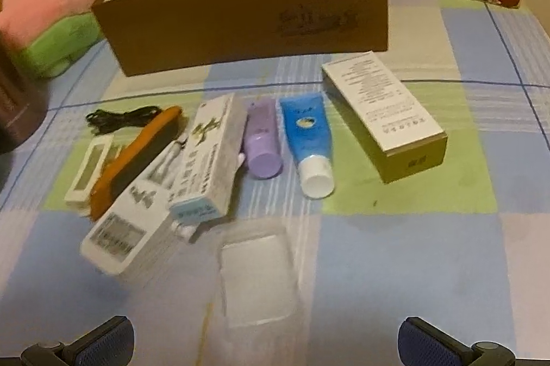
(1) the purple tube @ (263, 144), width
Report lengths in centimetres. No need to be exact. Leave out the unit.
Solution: 3
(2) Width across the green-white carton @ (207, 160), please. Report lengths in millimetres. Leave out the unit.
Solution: 48
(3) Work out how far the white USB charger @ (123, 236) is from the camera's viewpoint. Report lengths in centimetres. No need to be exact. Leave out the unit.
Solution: 31
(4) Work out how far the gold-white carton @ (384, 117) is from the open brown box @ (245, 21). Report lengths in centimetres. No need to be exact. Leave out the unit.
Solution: 20
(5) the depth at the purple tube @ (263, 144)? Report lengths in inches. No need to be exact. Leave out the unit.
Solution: 14
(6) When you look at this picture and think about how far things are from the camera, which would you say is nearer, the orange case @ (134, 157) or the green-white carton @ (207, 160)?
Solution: green-white carton
